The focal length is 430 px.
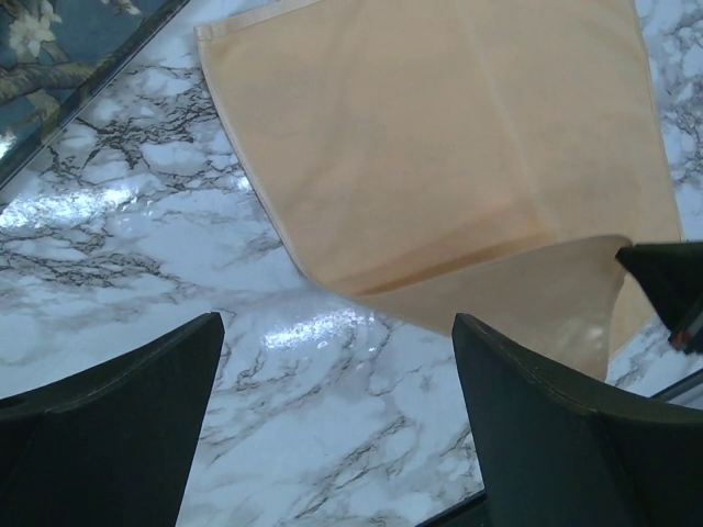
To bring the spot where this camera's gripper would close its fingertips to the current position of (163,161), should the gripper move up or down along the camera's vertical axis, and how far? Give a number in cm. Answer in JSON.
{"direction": "up", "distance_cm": 9.1}

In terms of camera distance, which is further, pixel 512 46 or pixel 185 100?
pixel 512 46

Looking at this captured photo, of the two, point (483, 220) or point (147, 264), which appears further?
point (483, 220)

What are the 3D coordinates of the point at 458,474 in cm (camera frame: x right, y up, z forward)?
(10.6, -21.0, 43.6)

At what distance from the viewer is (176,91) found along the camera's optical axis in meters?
0.287

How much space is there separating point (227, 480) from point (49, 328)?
0.552 ft

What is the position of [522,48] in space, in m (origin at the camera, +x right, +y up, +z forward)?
(0.165, 0.217, 0.419)

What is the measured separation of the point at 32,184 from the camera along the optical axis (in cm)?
25.7

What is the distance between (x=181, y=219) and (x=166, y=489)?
22.2 centimetres

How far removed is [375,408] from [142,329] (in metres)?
0.205

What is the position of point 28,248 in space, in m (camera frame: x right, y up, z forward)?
(-0.199, 0.012, 0.259)

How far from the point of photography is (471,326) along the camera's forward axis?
13.0cm

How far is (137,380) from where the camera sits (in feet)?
0.304

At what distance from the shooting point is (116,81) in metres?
0.272

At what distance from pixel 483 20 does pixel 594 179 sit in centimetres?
22.0

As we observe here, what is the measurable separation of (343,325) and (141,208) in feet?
0.579

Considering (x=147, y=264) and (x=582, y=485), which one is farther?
(x=147, y=264)

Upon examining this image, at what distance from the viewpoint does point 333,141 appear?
1.118 feet

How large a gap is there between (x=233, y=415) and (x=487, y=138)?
0.333 m

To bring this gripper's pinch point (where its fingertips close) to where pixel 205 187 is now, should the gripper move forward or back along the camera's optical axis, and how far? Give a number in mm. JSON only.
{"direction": "forward", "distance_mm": 153}

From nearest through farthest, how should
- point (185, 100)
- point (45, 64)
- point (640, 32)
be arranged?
point (45, 64)
point (185, 100)
point (640, 32)

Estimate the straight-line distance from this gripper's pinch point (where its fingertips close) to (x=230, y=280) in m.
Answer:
0.187

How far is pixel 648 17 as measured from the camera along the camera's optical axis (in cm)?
50.3

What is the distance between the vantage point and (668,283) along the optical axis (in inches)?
12.11

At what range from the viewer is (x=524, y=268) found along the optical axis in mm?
387

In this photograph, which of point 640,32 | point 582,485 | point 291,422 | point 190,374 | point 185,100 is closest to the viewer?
point 582,485

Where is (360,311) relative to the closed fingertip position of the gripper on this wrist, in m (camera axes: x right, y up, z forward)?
(0.012, -0.017, 0.218)
